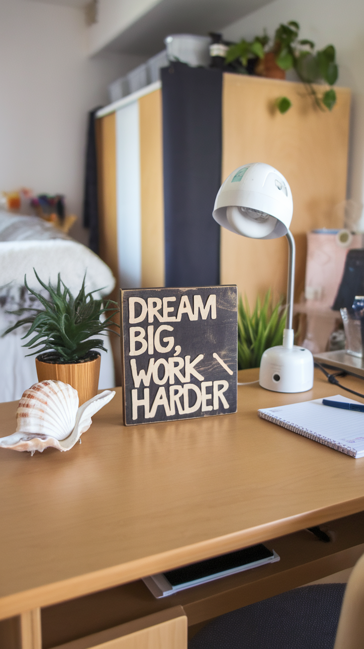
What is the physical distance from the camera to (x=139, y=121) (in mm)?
2600

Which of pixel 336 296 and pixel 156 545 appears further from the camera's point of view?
pixel 336 296

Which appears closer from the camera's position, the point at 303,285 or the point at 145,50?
the point at 303,285

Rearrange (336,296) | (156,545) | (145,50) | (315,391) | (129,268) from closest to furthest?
(156,545), (315,391), (336,296), (129,268), (145,50)

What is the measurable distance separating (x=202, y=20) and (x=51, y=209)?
150cm

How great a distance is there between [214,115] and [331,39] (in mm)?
673

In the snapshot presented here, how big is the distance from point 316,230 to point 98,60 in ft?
7.25

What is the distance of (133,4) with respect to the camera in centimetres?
267

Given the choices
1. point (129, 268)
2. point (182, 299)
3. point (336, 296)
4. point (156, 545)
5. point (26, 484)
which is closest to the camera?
point (156, 545)

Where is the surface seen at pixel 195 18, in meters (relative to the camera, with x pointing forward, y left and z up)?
(2.78, -0.07, 1.70)

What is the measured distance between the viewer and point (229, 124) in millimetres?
2254

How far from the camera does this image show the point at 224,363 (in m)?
0.88

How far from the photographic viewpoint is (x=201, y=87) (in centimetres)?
218

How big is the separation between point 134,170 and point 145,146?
0.20m

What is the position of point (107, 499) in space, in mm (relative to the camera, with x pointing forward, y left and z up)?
(594, 89, -208)

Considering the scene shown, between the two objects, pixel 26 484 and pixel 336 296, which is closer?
pixel 26 484

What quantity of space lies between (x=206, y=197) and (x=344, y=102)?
2.57 ft

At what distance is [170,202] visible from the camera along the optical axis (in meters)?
2.34

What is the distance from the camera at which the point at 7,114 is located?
10.6 ft

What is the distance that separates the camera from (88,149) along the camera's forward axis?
3.31 metres

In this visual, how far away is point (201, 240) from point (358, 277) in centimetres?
75

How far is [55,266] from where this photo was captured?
72.9 inches

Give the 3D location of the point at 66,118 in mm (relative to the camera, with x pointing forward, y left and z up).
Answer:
(3410, 792, 1404)
